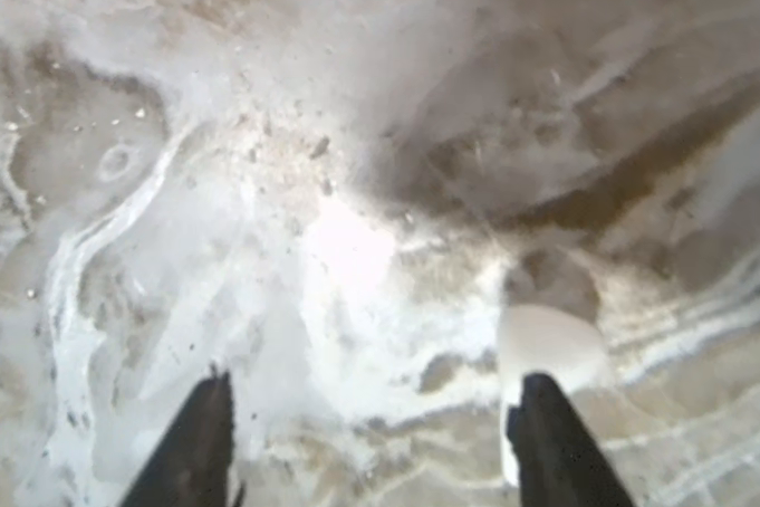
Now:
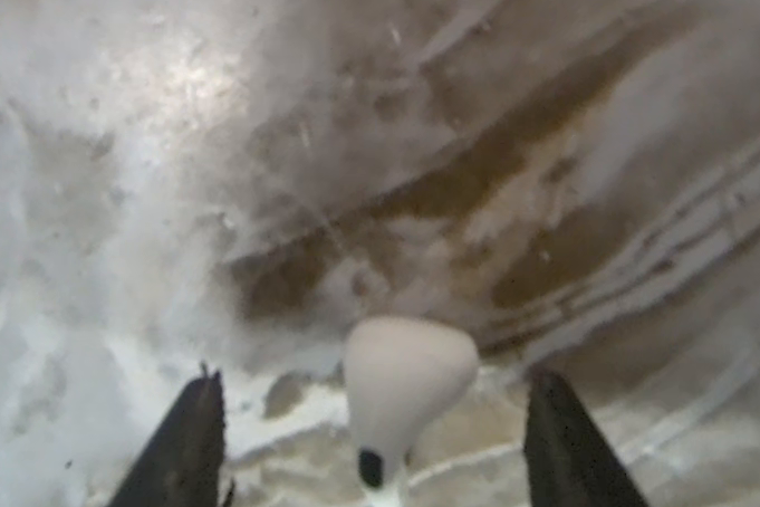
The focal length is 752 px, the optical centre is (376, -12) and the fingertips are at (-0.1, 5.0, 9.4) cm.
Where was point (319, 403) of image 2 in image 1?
[466, 383]
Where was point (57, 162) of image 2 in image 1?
[284, 158]
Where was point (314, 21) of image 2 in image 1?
[494, 63]
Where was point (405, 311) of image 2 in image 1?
[546, 308]
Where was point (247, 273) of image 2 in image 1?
[419, 262]
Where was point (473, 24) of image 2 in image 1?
[617, 74]
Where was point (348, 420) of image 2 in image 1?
[489, 401]
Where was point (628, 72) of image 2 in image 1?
[740, 121]
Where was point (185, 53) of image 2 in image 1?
[393, 79]
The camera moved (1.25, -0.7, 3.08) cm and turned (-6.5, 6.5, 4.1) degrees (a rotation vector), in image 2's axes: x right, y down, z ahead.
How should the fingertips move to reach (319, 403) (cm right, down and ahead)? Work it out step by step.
In image 1: (466, 383)
Lens distortion: small
Without the rotation = (466, 383) rotated by (6.5, -6.5, -4.1) degrees = (401, 273)
Parallax in y = 273 - 403 = -130 px
Pixels from centre = 273 - (-12) = 285 px
Depth = (focal length × move down - pixels from centre × move ahead) / parallax = (752 × (-0.7) - 285 × 3.08) / (-130) = (-526.4 - 877.8) / (-130) = -1404.2 / (-130) = 10.8 cm
Right of the camera ≈ -0.8 cm
Down from the camera ≈ 5.6 cm
Offset = (right, down, depth) - fingertips = (-0.8, 5.6, 10.8) - (-0.1, 5.0, 9.4) = (-0.7, 0.6, 1.4) cm
Would closing now pinch that exact spot? maybe
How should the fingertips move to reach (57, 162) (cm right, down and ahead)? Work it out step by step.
In image 1: (284, 158)
Lens distortion: small
Without the rotation = (284, 158) rotated by (6.5, -6.5, -4.1) degrees = (208, 82)
Parallax in x = 208 - 57 = 151 px
Pixels from centre = 208 - 376 = -168 px
Depth = (focal length × move right - pixels from centre × move ahead) / parallax = (752 × 1.25 - (-168) × 3.08) / 151 = (940 - (-517.44)) / 151 = 1457.44 / 151 = 9.7 cm
Right of the camera = (x - centre x) × depth / focal length = (57 - 376) × 9.7 / 752 = -4.1 cm
Down from the camera = (y - centre y) × depth / focal length = (162 - (-12)) × 9.7 / 752 = 2.2 cm
Offset = (right, down, depth) - fingertips = (-4.1, 2.2, 9.7) - (-0.1, 5.0, 9.4) = (-4.0, -2.8, 0.3) cm
Would closing now pinch that exact spot? no
